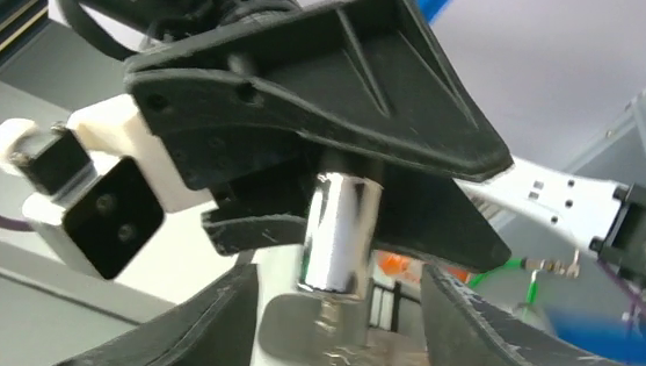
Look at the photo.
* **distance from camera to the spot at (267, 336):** 2.58 m
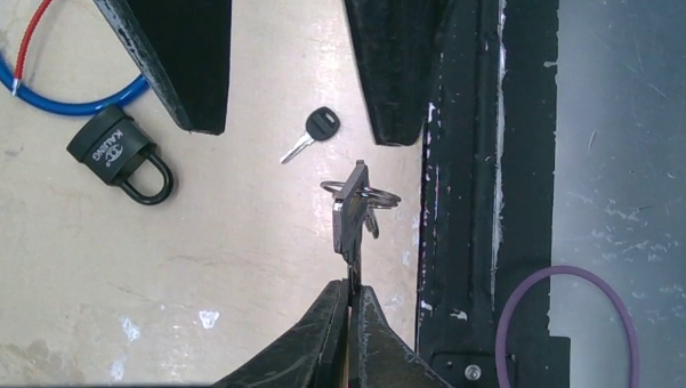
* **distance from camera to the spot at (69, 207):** 0.45 m
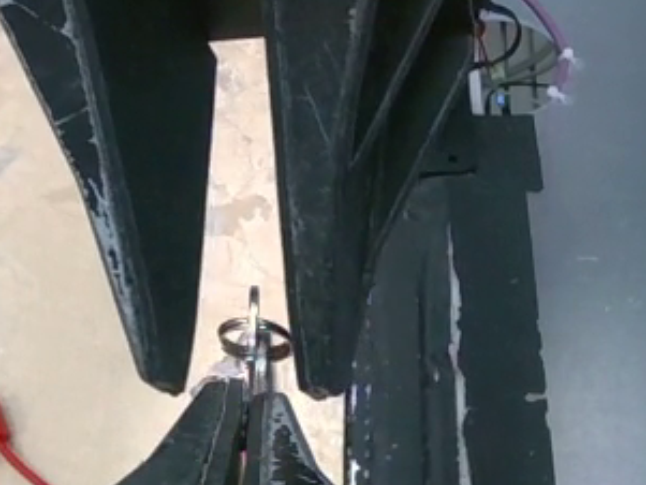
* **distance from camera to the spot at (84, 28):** 0.14 m
